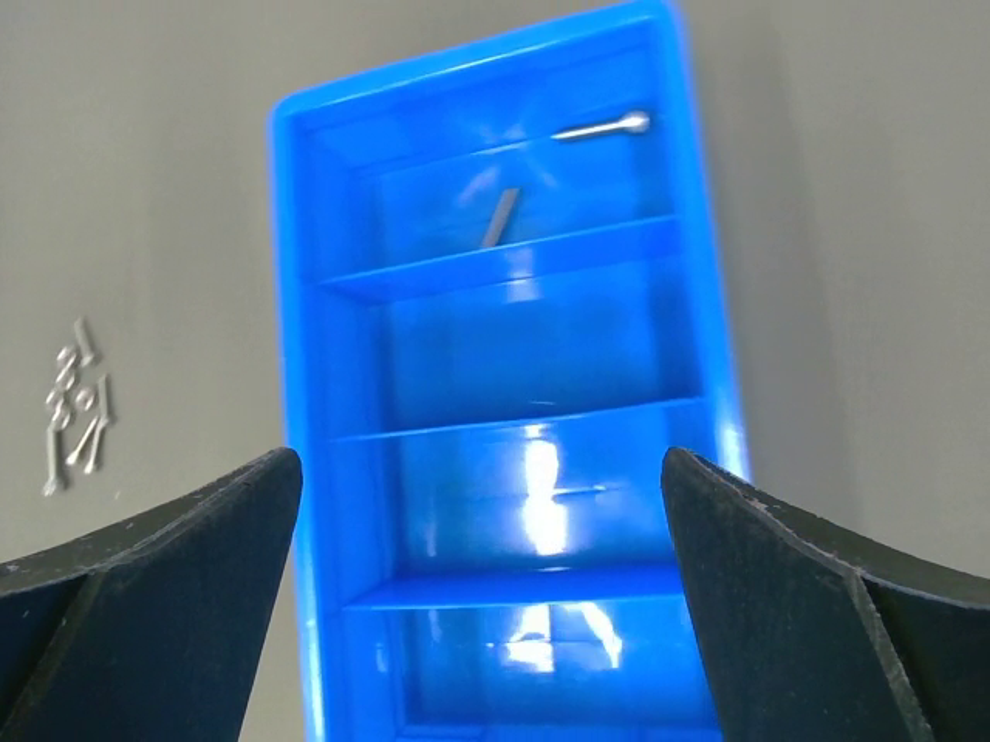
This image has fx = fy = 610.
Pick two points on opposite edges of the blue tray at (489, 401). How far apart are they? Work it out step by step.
Physical span ≈ 19.8 cm
Opposite edges: (287, 394), (730, 366)
Span in the image = √((730 − 287)² + (394 − 366)²) = 444 px
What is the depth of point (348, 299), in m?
0.34
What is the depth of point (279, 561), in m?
0.13
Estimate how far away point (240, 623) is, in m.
0.11
